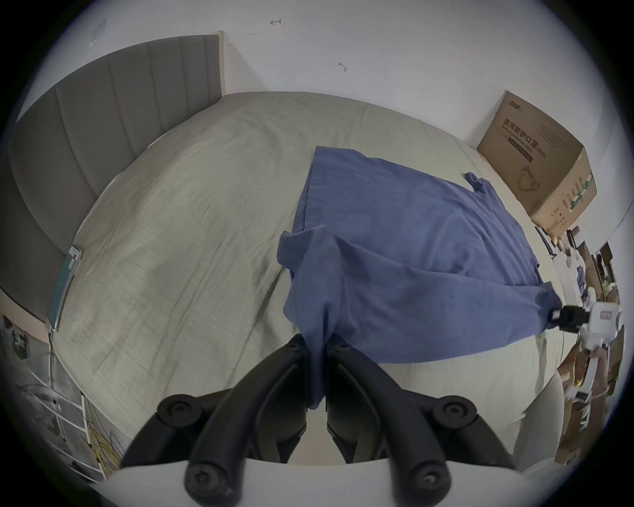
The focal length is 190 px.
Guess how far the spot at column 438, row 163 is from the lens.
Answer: 41.3 cm.
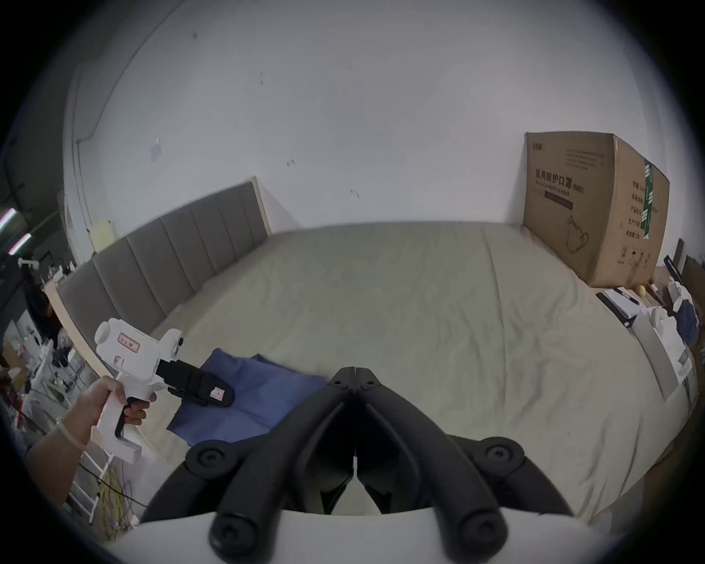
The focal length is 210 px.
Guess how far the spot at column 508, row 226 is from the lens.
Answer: 83.2 cm.
